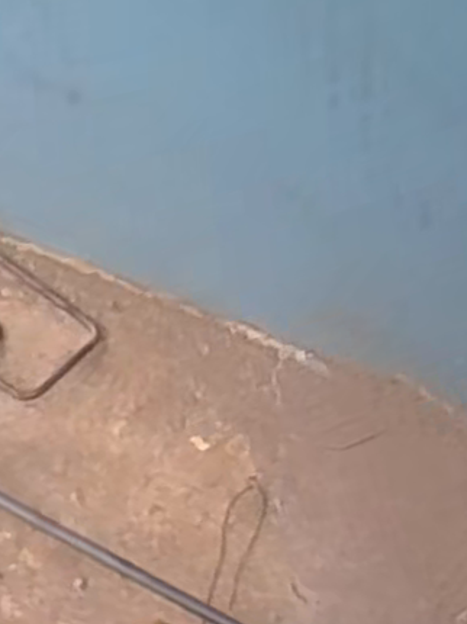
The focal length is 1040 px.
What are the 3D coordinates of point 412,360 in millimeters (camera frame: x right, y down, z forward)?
(112, 32, 673)

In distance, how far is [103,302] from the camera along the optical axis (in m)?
0.71

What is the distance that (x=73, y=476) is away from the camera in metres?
0.65

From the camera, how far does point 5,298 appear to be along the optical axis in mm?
701

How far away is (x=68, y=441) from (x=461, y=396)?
0.25 m

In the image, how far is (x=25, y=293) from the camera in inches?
27.65

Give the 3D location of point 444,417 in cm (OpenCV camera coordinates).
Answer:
(13.3, 6.7, 67.0)

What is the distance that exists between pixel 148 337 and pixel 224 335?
50 millimetres

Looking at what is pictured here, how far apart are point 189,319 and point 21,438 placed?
0.447 ft

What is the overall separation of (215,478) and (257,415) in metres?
0.05

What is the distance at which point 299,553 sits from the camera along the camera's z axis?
63.6 centimetres

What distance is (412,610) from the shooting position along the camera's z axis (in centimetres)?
62.8

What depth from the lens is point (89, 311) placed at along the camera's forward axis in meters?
0.71

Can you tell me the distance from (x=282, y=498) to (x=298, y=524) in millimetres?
19

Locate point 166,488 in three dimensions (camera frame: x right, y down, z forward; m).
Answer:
(-0.042, 0.111, 0.652)

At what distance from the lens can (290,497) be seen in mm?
651

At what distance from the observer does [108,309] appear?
0.71 metres

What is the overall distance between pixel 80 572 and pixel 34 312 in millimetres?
180
